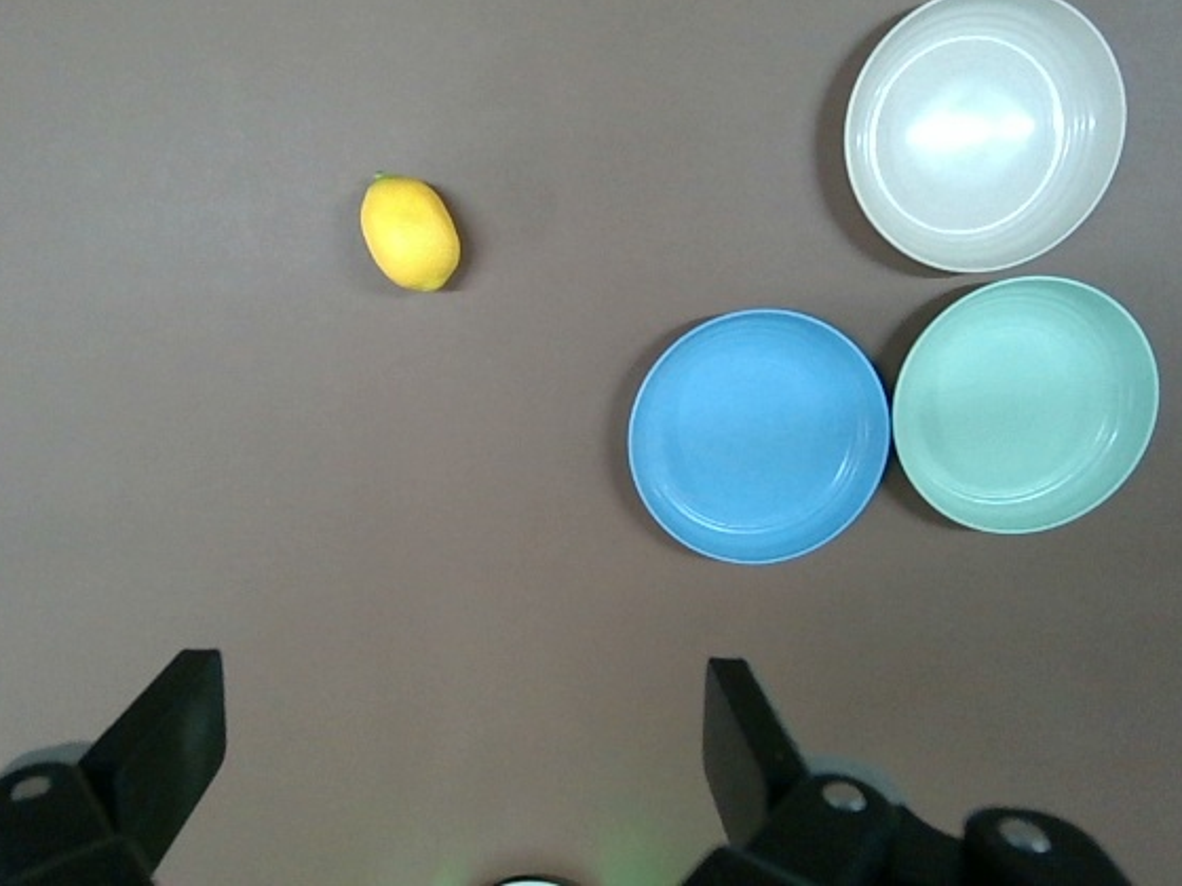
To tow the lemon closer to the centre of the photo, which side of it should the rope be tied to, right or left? right
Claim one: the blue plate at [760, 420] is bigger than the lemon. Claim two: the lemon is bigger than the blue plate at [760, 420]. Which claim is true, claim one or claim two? claim one
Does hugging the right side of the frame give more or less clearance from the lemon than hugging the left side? more
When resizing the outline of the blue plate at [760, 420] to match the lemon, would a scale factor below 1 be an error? no
